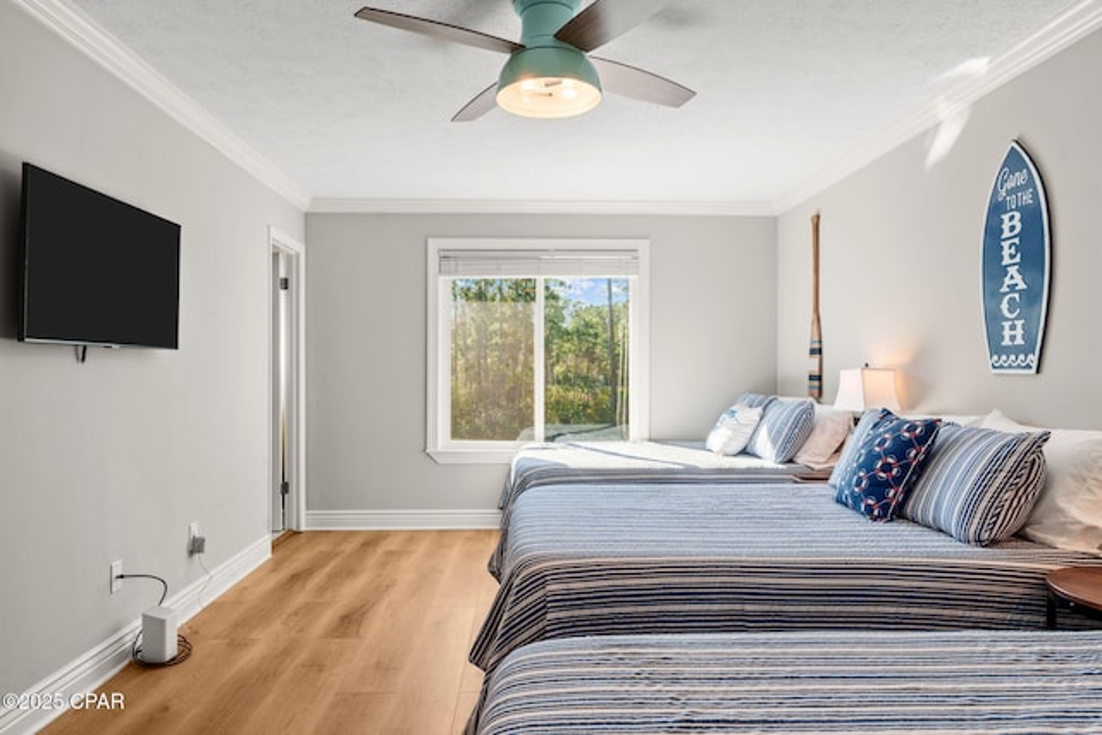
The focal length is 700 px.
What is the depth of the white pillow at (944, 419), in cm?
284.8
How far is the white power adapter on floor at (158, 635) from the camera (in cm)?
279.7
